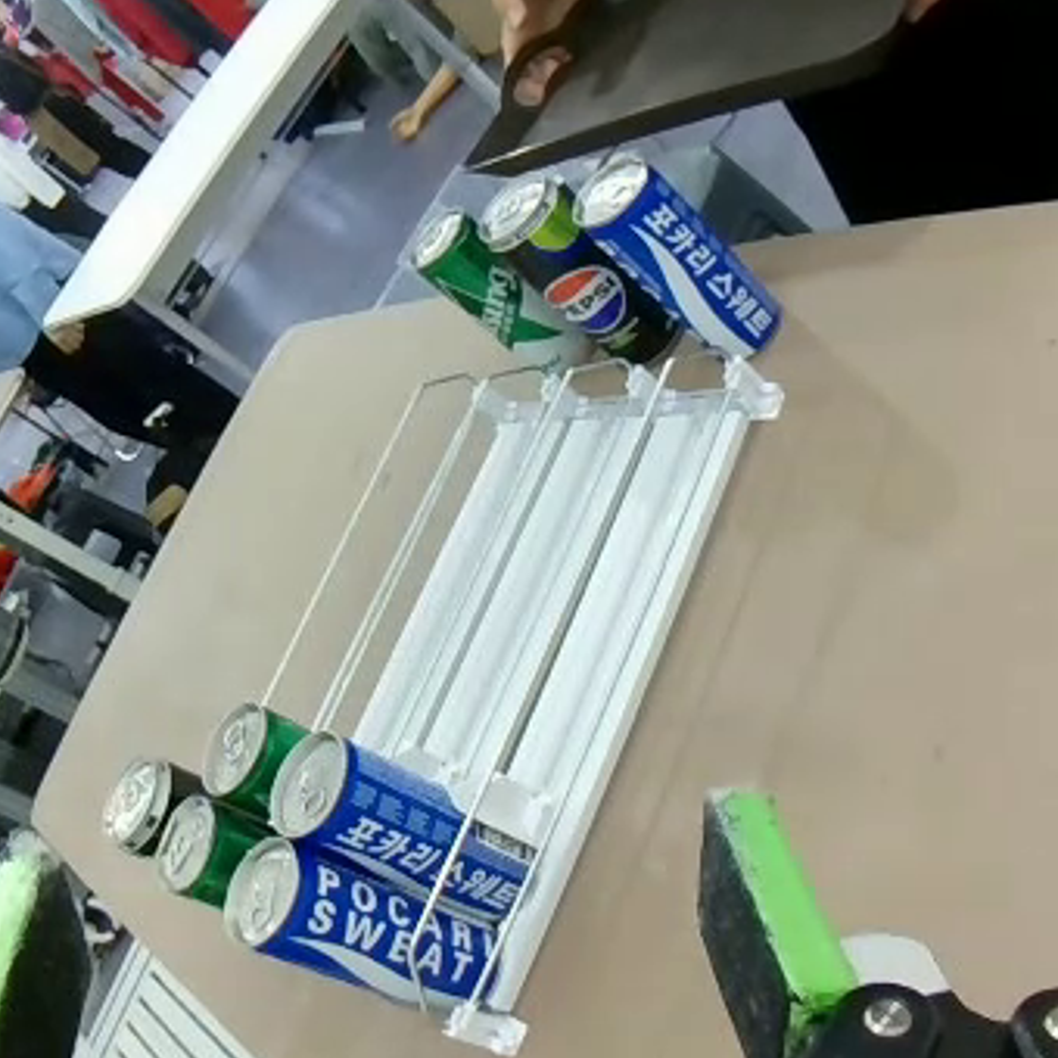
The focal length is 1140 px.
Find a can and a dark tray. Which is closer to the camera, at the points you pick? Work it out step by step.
Can: pixel (636, 216), depth ≈ 58.0 cm
Dark tray: pixel (760, 7), depth ≈ 71.3 cm
Comparison: 58.0 < 71.3
Closer: can
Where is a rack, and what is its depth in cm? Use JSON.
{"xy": [533, 589], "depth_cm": 67.0}
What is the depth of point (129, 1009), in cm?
102.2
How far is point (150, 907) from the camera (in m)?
0.81
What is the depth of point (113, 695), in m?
1.06
